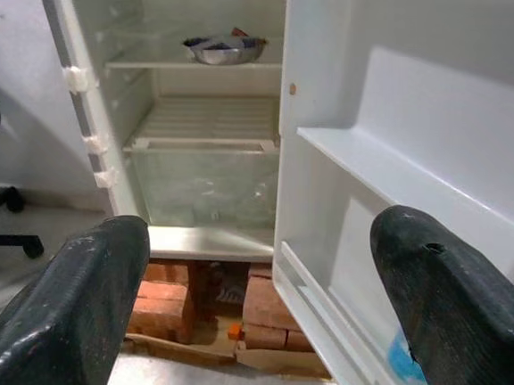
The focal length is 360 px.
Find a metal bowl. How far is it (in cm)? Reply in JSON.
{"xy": [223, 46], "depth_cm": 66.4}
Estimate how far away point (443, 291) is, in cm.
6.8
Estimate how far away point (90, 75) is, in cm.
66.6
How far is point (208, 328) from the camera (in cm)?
100.1
